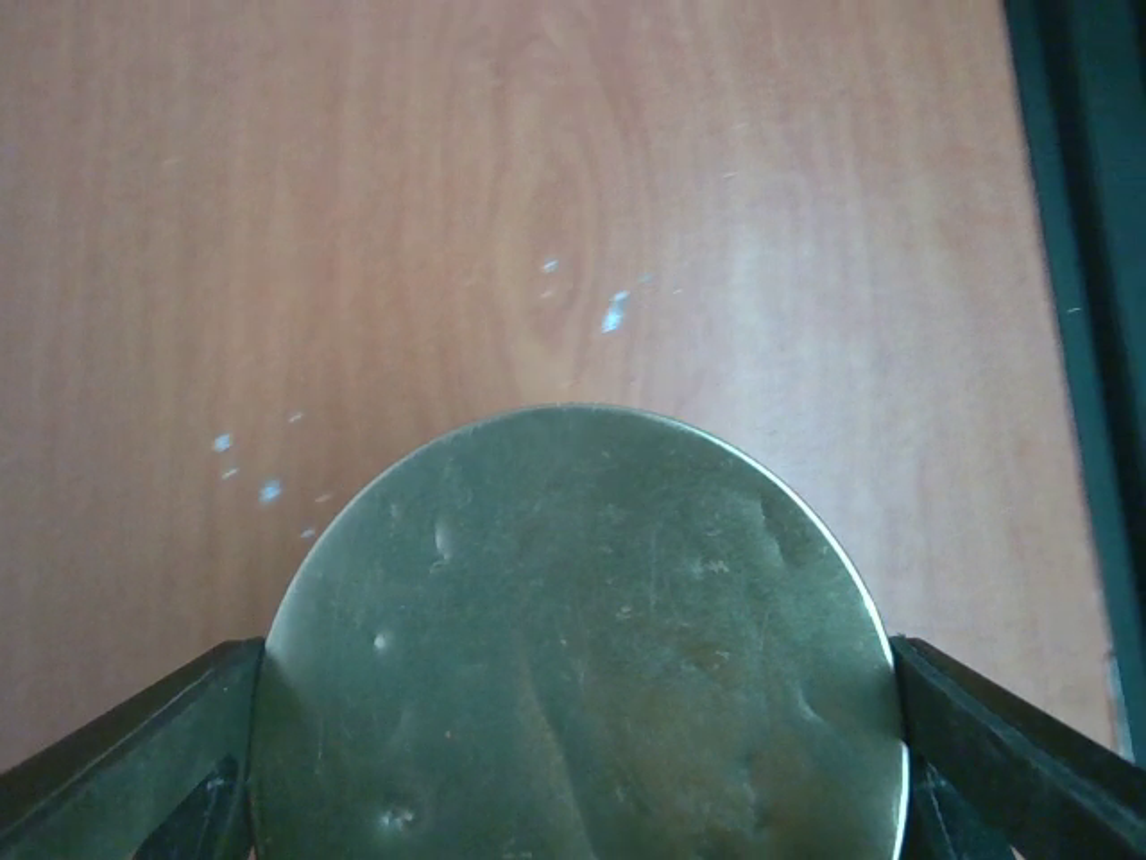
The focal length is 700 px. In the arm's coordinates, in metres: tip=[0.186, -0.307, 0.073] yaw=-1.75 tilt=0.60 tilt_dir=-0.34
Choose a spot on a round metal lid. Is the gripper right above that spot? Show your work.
Round metal lid: pixel (575, 636)
Where the gripper would land: (571, 686)
Offset right in the picture ≈ 0.000 m
Offset up in the picture ≈ 0.008 m
Picture right, in the arm's axes = (cos(yaw), sin(yaw)) = (cos(-1.75), sin(-1.75)) = (-0.178, -0.984)
Picture up, in the arm's axes = (-sin(yaw), cos(yaw)) = (0.984, -0.178)
Move = offset right × picture right + offset up × picture up = 0.000 × (-0.178, -0.984) + 0.008 × (0.984, -0.178) = (0.008, -0.001) m
New position = tip + move = (0.186, -0.307) + (0.008, -0.001) = (0.194, -0.308) m
Length of the move = √(0.008² + (-0.001)²) = 0.008 m
Lined up (within 0.02 m)? 0.008 < 0.02, so yes
